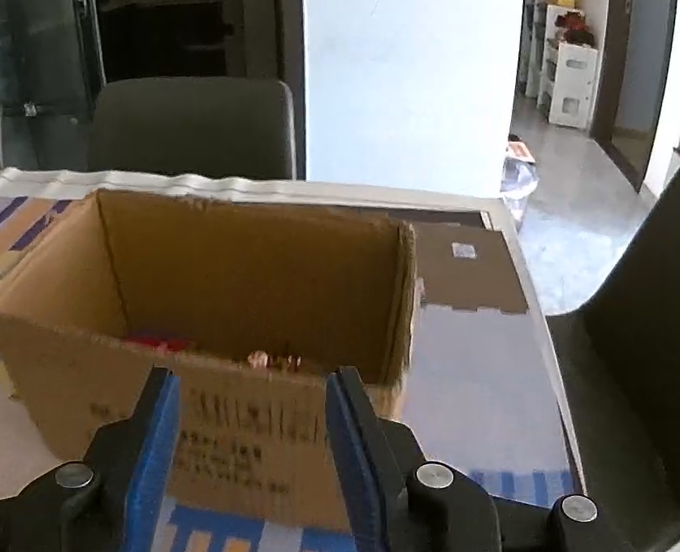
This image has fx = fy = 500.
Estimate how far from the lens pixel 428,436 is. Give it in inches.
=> 14.2 in.
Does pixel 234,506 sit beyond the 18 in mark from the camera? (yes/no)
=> No.
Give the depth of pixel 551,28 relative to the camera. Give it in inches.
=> 122.9 in.
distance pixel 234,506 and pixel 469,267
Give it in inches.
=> 14.1 in.
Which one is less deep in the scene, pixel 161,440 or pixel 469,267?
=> Pixel 161,440.
